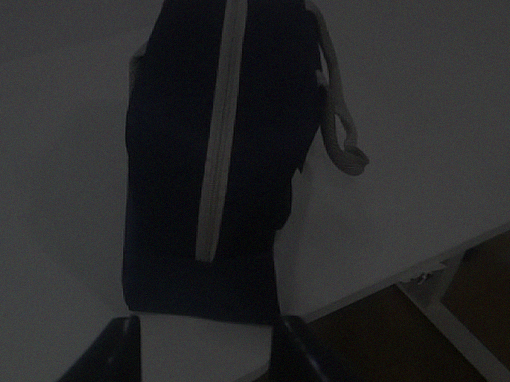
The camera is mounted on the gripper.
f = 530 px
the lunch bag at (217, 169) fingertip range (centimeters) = 22.4
